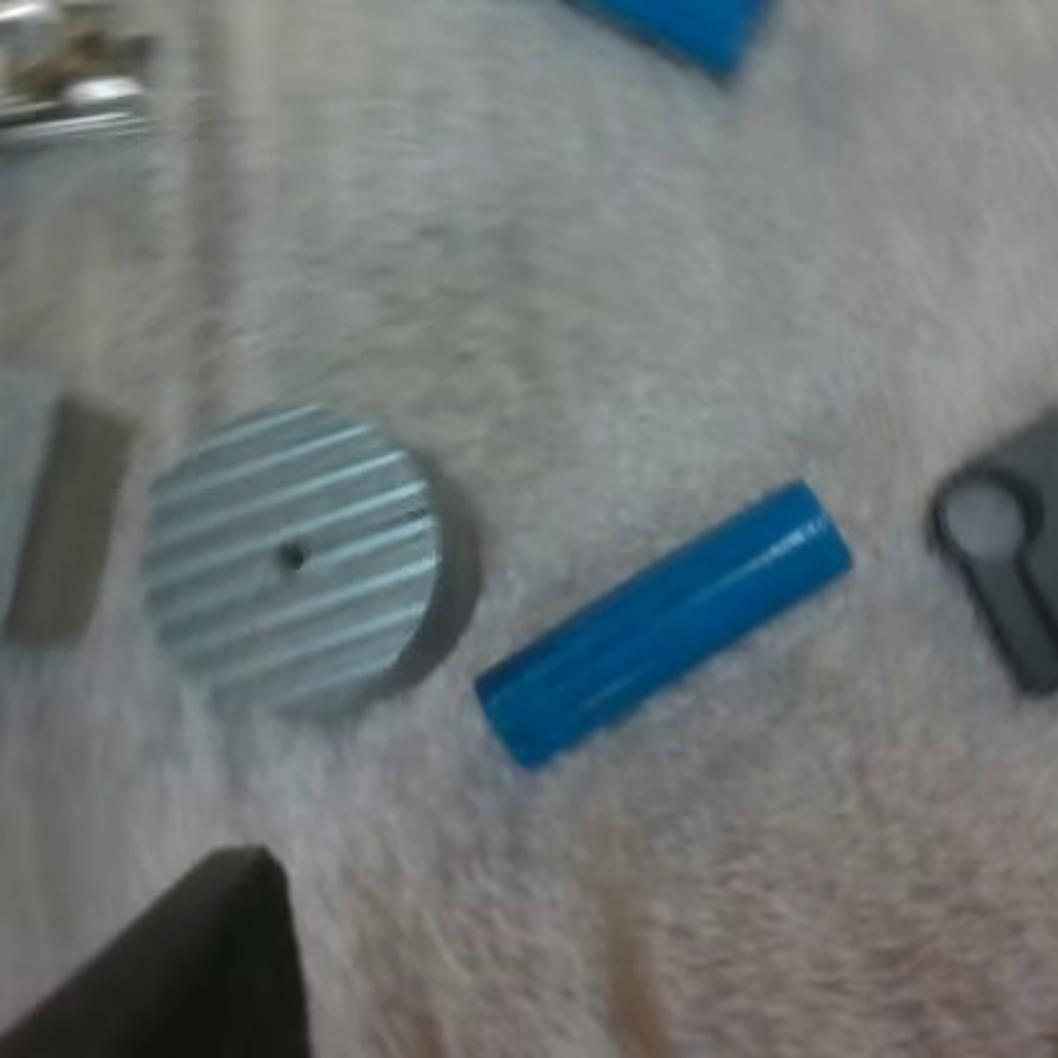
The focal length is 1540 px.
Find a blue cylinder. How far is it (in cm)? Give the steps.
Position in the image: (771, 555)
Endpoints: (496, 733), (828, 516)
Size in the image = √((828 − 496)² + (733 − 516)²) = 397 px
Actual size ≈ 6.5 cm
Distance from the camera = focal length × actual size / size in the image = 1540 × 6.5 / 397 = 25.2 cm
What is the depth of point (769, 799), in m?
0.260
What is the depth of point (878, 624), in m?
0.262
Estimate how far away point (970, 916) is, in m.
0.253
